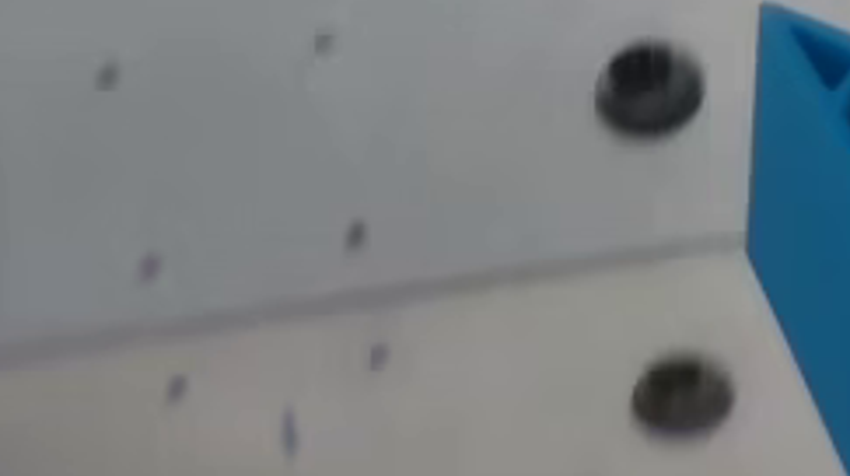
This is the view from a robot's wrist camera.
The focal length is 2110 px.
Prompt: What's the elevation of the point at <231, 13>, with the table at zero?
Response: 0.000m

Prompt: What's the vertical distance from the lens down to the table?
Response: 0.318m

